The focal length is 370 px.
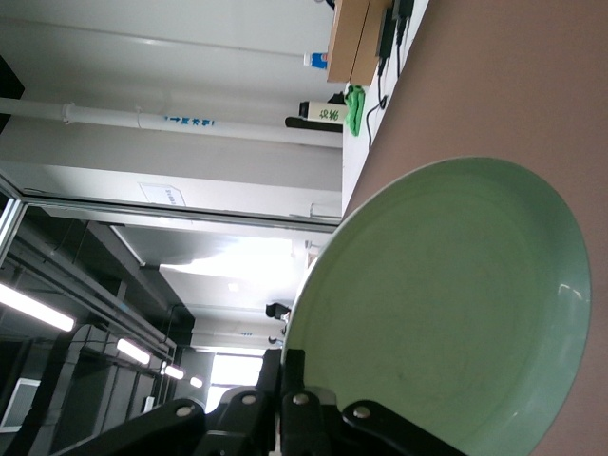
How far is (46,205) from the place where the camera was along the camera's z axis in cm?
141.7

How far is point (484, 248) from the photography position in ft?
0.630

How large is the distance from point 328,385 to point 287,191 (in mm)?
2716

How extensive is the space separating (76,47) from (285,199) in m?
1.872

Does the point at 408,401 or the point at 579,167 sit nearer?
the point at 408,401

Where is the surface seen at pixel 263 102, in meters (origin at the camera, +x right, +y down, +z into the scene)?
(-0.347, -1.038, 2.933)

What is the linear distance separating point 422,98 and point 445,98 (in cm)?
10.3

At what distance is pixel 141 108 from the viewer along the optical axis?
3064 millimetres

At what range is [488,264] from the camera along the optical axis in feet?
0.642

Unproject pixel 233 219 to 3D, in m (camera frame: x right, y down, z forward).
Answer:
(-0.264, -0.044, 1.319)

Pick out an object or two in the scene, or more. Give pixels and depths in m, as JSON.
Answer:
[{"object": "plate", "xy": [456, 314], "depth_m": 0.199}]

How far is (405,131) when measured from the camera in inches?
27.28

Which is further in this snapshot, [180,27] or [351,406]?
[180,27]

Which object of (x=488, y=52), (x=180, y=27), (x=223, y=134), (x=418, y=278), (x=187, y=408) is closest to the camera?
(x=187, y=408)

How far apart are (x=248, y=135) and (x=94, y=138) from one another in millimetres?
1218

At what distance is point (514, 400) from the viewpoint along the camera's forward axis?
0.205 metres

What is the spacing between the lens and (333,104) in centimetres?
134.2

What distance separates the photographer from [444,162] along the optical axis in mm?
164
